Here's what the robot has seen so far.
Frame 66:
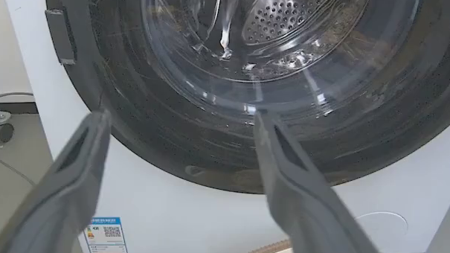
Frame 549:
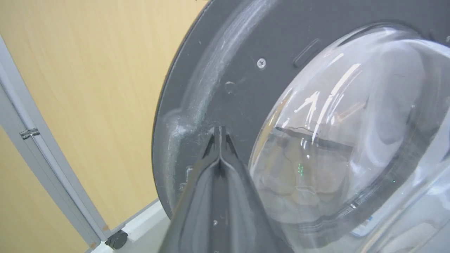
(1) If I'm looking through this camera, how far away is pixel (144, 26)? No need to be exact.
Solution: About 49 cm
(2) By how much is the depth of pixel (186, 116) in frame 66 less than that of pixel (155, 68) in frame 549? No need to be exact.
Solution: 8 cm
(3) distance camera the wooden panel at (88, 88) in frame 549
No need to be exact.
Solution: About 46 cm
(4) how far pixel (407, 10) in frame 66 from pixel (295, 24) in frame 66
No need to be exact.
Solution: About 13 cm
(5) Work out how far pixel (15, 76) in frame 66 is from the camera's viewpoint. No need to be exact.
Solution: About 102 cm
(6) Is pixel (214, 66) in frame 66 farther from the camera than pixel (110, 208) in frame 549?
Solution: No
